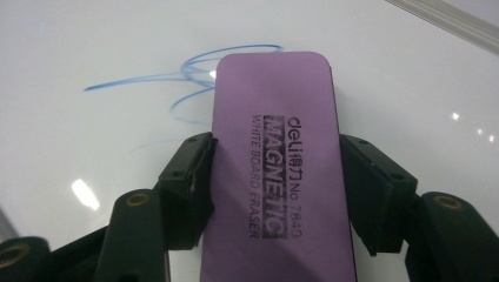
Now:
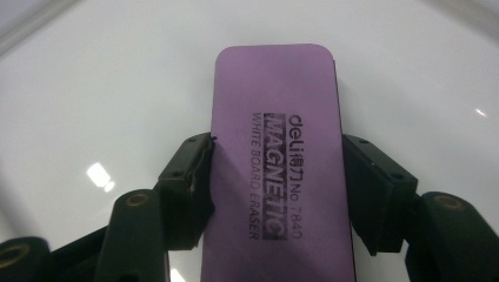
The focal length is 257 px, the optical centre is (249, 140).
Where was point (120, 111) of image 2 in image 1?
[36, 44]
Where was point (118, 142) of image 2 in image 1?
[31, 66]
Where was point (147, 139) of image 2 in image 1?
[56, 62]
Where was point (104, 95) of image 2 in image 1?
[22, 34]
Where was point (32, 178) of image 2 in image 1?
out of view
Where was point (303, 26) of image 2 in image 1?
out of view
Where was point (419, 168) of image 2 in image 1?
hidden
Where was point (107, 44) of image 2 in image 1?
out of view
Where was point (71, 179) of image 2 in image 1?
out of view
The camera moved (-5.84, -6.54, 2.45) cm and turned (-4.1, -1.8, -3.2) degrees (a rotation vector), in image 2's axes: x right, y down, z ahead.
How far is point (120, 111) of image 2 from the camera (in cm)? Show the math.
In image 1: (36, 44)
Lens distortion: small
Corrected for the turn = (36, 44) rotated by (4.1, 1.8, 3.2) degrees = (49, 13)
Shift in y = 13 - 111 = -98 px
Pixels from centre = 13 - 140 = -127 px
Depth = (focal length · move down - pixels from centre · move ahead) / shift = (257 · (-6.54) - (-127) · 2.45) / (-98) = (-1680.78 - (-311.15)) / (-98) = -1369.63 / (-98) = 14.0 cm
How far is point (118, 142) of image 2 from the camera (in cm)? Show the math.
In image 1: (31, 66)
Lens distortion: small
Corrected for the turn = (31, 66) rotated by (4.1, 1.8, 3.2) degrees = (44, 36)
Shift in y = 36 - 142 = -106 px
Pixels from centre = 36 - 140 = -104 px
Depth = (focal length · move down - pixels from centre · move ahead) / shift = (257 · (-6.54) - (-104) · 2.45) / (-106) = (-1680.78 - (-254.8)) / (-106) = -1425.98 / (-106) = 13.5 cm
